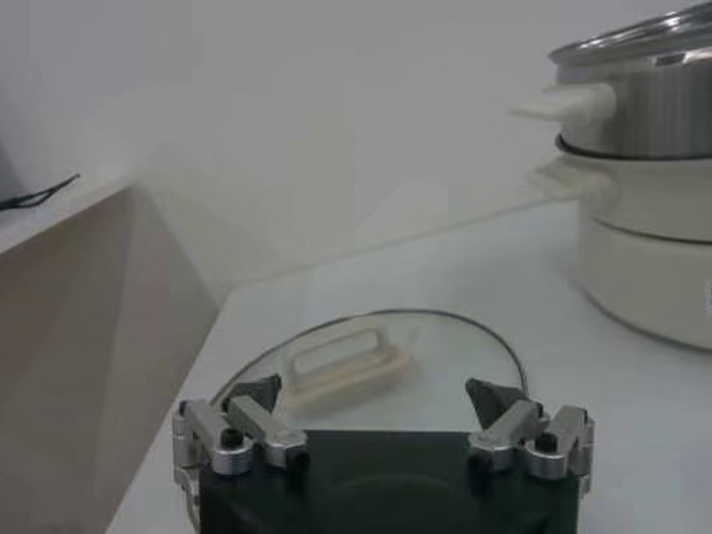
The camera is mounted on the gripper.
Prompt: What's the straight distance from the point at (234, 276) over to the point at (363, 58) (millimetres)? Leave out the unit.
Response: 362

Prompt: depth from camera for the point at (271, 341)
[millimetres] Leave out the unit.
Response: 540

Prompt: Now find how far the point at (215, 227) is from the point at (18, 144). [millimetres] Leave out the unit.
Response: 287

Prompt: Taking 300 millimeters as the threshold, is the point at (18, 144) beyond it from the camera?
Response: yes

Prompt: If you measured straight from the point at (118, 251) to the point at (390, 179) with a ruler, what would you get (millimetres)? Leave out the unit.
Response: 419

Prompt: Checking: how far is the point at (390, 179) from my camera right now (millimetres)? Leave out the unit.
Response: 677

